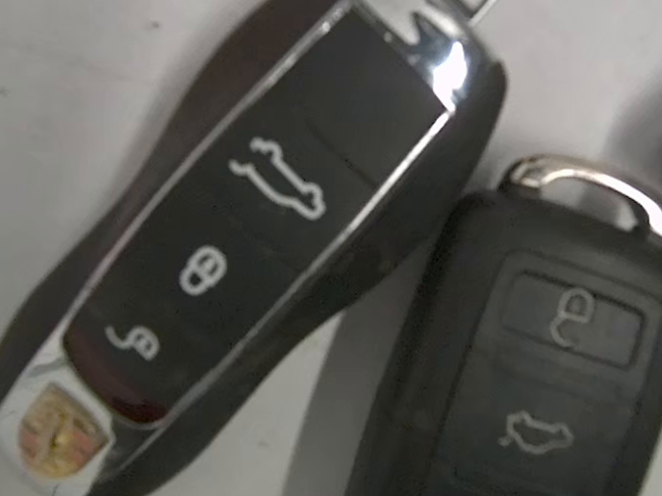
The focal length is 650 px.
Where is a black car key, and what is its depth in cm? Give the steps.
Pixel: (537, 357)
Edge pixels: (378, 394), (640, 486)
Span in the image = √((640 − 378)² + (486 − 394)²) = 278 px
Actual span ≈ 3.2 cm
Distance from the camera = focal length × actual span ÷ span in the image = 650 × 3.2 ÷ 278 = 7.5 cm
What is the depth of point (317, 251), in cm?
7.1
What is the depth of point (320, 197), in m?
0.07
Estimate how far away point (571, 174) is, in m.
0.08
